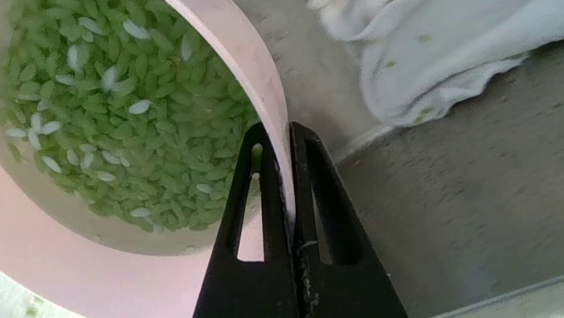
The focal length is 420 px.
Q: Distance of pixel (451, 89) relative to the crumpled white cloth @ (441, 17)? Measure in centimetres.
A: Approx. 6cm.
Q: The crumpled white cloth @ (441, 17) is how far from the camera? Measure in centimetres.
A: Approx. 31cm.
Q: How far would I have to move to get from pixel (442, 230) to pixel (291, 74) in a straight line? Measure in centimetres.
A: Approx. 18cm.
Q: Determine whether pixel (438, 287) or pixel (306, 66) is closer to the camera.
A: Pixel (438, 287).
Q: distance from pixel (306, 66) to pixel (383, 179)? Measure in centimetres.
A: Approx. 12cm.
